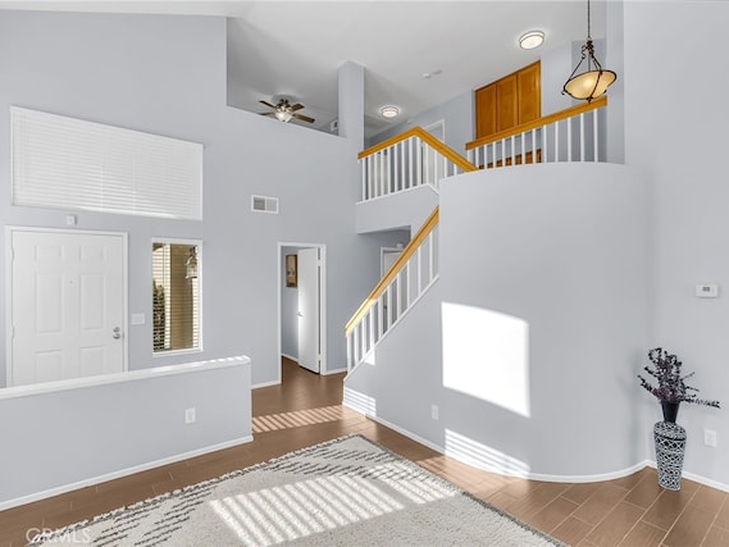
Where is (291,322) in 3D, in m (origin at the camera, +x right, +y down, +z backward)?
(-1.36, 0.91, -7.26)

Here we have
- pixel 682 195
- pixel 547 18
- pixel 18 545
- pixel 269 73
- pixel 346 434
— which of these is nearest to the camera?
pixel 18 545

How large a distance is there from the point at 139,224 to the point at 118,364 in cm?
159

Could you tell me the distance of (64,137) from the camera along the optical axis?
4.08 meters

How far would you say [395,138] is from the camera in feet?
18.2

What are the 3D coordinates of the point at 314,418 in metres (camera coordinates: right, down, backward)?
(-0.53, 1.56, -4.16)

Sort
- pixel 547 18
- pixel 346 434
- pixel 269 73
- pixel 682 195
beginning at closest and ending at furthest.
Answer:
pixel 682 195 < pixel 346 434 < pixel 547 18 < pixel 269 73

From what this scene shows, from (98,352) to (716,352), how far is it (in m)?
5.64

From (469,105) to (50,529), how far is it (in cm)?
753

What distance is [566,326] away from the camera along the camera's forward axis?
2.74 metres

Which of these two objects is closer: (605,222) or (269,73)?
(605,222)

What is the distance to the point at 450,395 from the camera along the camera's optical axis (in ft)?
10.7

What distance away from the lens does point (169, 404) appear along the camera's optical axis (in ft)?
10.6

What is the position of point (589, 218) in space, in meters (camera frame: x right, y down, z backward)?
(1.64, -0.40, -2.74)

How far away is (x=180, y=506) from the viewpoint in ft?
8.39

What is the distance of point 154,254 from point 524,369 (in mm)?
4218

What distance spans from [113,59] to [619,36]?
519cm

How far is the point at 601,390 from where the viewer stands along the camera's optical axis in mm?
2759

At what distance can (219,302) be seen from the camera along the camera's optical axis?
506 centimetres

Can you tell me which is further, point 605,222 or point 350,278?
point 350,278

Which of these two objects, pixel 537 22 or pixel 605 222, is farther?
pixel 537 22

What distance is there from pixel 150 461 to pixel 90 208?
274cm

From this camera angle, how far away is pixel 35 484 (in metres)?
2.71
